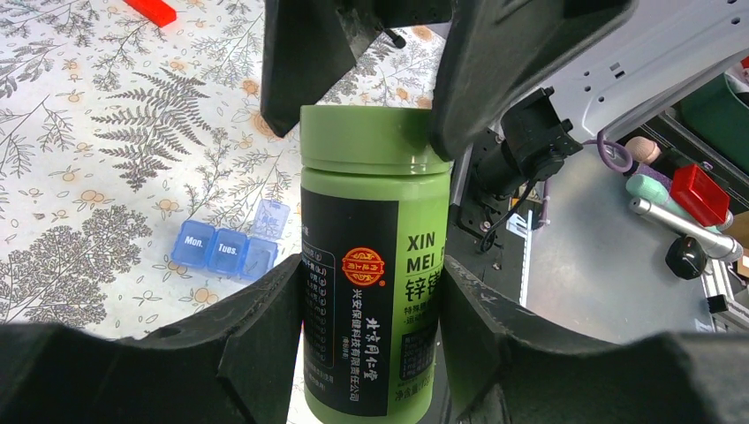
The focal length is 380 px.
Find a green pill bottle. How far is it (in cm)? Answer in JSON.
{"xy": [375, 176], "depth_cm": 10.7}
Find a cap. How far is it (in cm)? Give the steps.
Pixel: (359, 139)
Edge pixels: (374, 174), (375, 107)
Size in pixels = √((375 − 374)² + (174 − 107)²) = 67 px
Real size ≈ 1.8 cm
Distance from the camera = focal length × real size ÷ size in pixels = 380 × 1.8 ÷ 67 = 10.2 cm
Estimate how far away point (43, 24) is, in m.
0.385
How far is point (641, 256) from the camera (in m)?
0.630
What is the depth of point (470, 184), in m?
0.521
